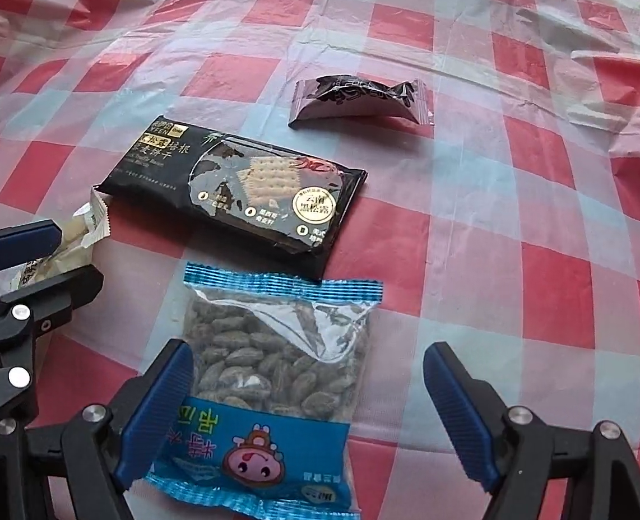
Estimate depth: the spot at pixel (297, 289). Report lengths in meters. 0.139m
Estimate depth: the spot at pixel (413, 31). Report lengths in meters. 0.240m
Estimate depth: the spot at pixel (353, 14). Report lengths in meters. 0.245m
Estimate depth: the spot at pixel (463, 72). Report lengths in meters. 0.225m
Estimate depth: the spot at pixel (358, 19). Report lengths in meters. 0.244m
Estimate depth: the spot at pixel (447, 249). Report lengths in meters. 0.162m
